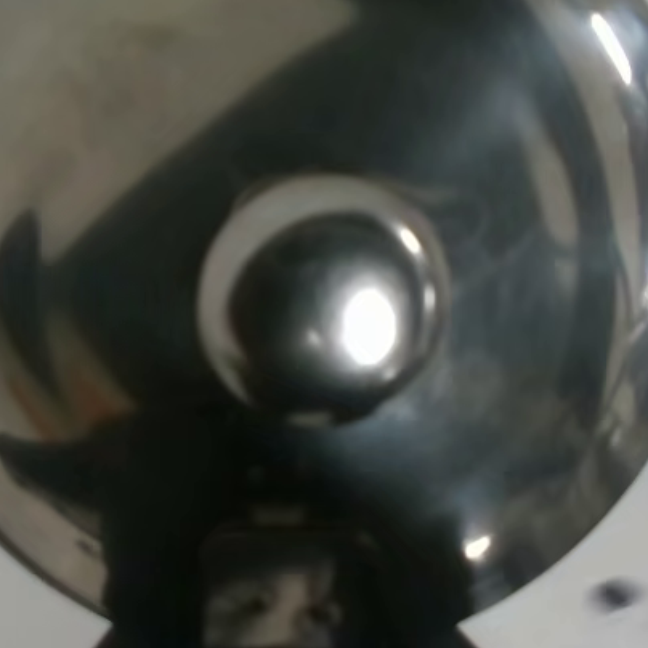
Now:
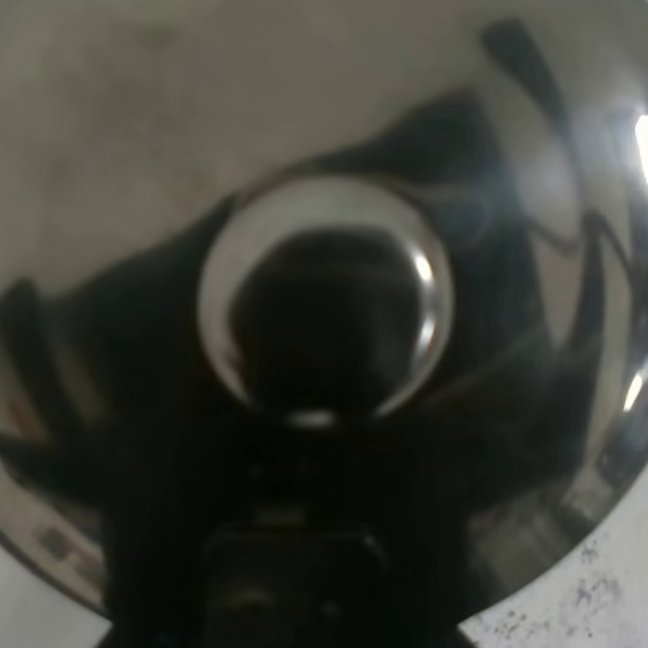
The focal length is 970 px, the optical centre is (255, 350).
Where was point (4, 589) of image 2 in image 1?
out of view
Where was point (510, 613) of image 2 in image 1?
hidden
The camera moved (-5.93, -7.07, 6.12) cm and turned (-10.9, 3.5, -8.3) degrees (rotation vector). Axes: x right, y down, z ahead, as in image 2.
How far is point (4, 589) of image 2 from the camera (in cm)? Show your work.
In image 1: out of view, so can't triangulate
Depth: about 18.3 cm
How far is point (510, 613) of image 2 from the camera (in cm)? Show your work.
In image 1: hidden, so can't triangulate
Depth: about 18.5 cm
